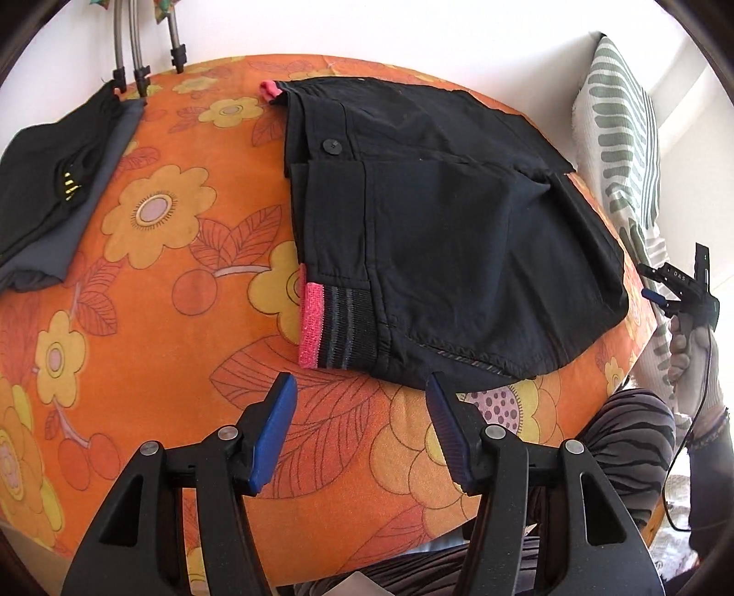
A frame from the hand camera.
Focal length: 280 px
(1) Give me the depth of the orange flowered table seen at (151, 284).
Solution: 14.4 cm from the camera.
(2) The surface at (480, 208) closer than 33 cm to the lens?
Solution: Yes
(3) what depth is the surface at (503, 436) at
Solution: 6.6 cm.
